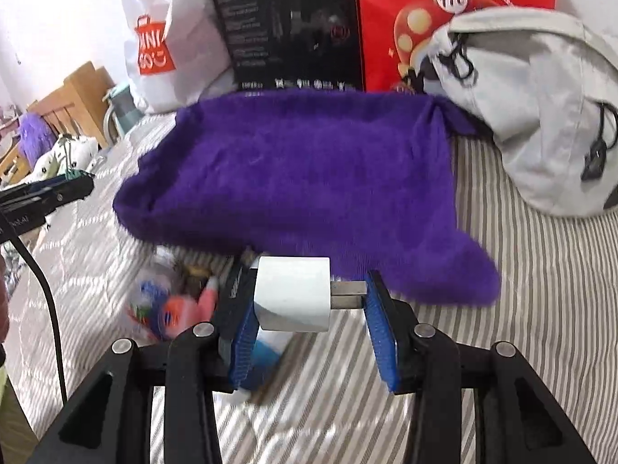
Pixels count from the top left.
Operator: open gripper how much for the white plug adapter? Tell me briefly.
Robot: About 2.8 centimeters, judging by the image.
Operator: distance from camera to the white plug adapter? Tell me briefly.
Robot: Estimated at 9.8 centimeters.
